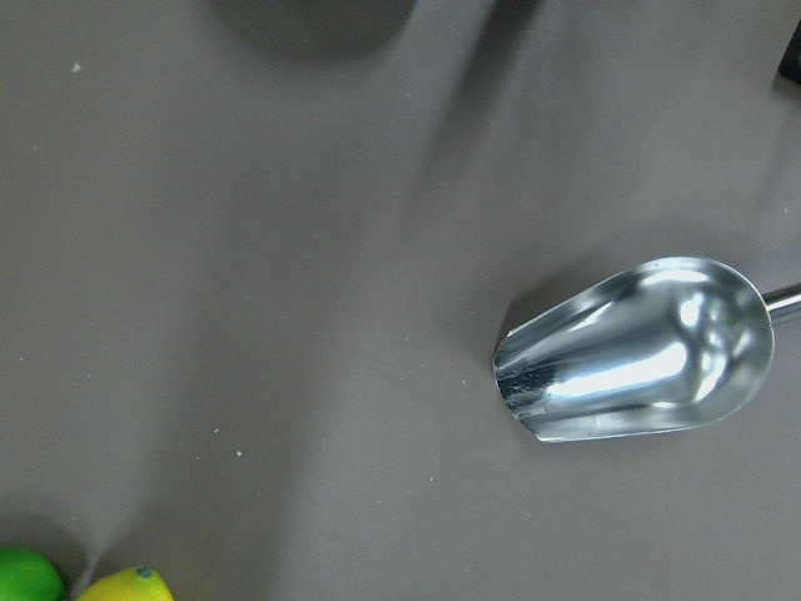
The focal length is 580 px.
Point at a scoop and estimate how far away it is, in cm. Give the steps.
Location: (640, 349)
Edge pixels: (494, 363), (774, 333)
Size in pixels = √((774 - 494)² + (363 - 333)²) = 282 px
Physical size ≈ 15.3 cm
Depth = focal length × physical size / size in pixels = 580 × 15.3 / 282 = 31.5 cm
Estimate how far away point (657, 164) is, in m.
0.353
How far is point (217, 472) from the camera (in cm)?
35.3
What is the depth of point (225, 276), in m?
0.348
